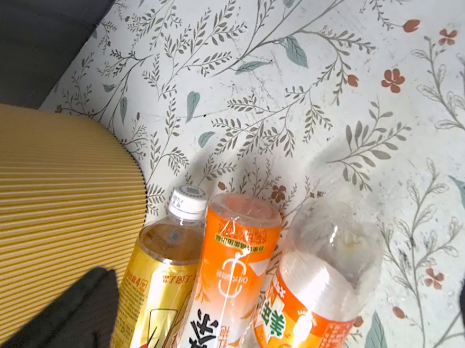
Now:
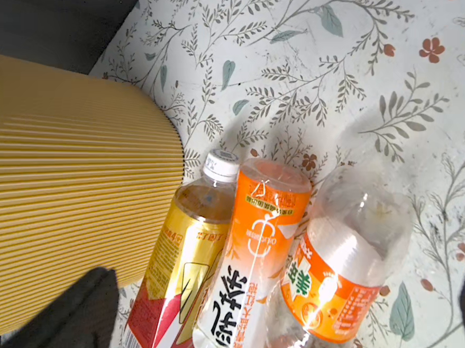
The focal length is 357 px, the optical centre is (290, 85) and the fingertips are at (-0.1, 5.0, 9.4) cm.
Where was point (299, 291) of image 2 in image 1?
[273, 332]
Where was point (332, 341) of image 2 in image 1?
out of view
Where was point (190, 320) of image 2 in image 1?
out of view
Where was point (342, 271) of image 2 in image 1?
[316, 308]
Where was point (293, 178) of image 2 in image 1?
[263, 212]
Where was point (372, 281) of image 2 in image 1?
[346, 316]
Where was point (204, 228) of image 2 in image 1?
[171, 271]
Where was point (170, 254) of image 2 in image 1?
[135, 302]
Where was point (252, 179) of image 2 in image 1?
[221, 216]
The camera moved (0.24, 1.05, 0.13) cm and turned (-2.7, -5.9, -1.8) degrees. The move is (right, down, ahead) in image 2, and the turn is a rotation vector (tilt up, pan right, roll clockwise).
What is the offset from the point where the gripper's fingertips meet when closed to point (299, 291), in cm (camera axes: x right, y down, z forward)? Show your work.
Match in image 1: (273, 332)
Lens distortion: small, but non-square pixels can throw off triangulation
Estimated depth ≈ 22.3 cm
Right of the camera ≈ 0.6 cm
Down from the camera ≈ 12.1 cm
From the fingertips = (right, down, depth) − fingertips = (0.6, 12.1, 22.3) − (-0.1, 5.0, 9.4) = (0.7, 7.1, 12.9) cm
Between the fingers? no
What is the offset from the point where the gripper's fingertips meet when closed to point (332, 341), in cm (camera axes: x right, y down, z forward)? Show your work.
Match in image 1: out of view, so can't triangulate
Estimated depth ≈ 21.7 cm
Right of the camera ≈ 2.6 cm
Down from the camera ≈ 14.7 cm
From the fingertips = (right, down, depth) − fingertips = (2.6, 14.7, 21.7) − (-0.1, 5.0, 9.4) = (2.7, 9.7, 12.3) cm
Between the fingers? no
